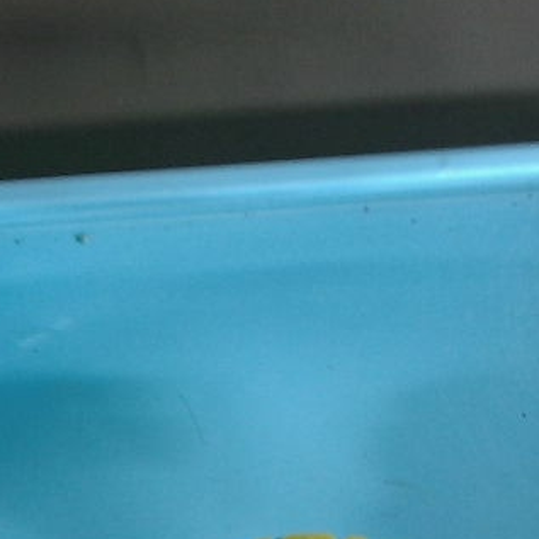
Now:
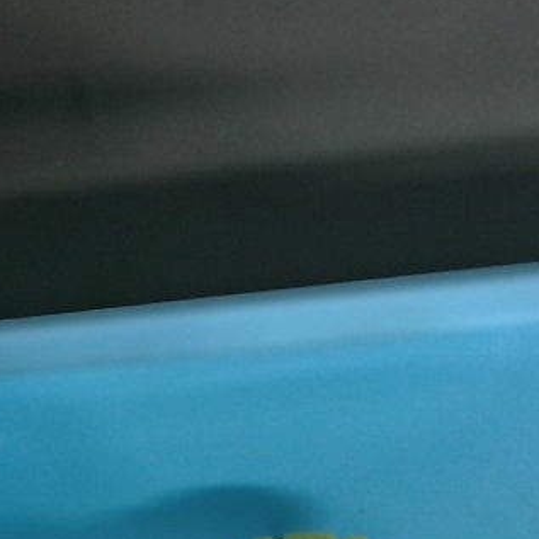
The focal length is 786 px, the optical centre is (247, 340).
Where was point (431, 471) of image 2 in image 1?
[357, 325]
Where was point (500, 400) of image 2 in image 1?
[414, 268]
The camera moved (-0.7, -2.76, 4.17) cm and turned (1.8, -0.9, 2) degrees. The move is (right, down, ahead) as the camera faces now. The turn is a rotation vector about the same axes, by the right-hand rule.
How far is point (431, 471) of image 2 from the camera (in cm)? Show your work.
In image 1: (357, 325)
Lens distortion: small
Corrected for the turn = (357, 325) rotated by (-1.8, 0.9, -2) degrees = (369, 346)
Disparity in y = 346 - 471 = -125 px
Pixels from centre = 346 - 340 = 6 px
Depth = (focal length * move down - pixels from centre * move ahead) / disparity = (786 * (-2.76) - 6 * 4.17) / (-125) = (-2169.36 - 25.02) / (-125) = -2194.38 / (-125) = 17.6 cm
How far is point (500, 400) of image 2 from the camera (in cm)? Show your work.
In image 1: (414, 268)
Lens distortion: small
Corrected for the turn = (414, 268) rotated by (-1.8, 0.9, -2) degrees = (424, 287)
Disparity in y = 287 - 400 = -113 px
Pixels from centre = 287 - 340 = -53 px
Depth = (focal length * move down - pixels from centre * move ahead) / disparity = (786 * (-2.76) - (-53) * 4.17) / (-113) = (-2169.36 - (-221.01)) / (-113) = -1948.35 / (-113) = 17.2 cm
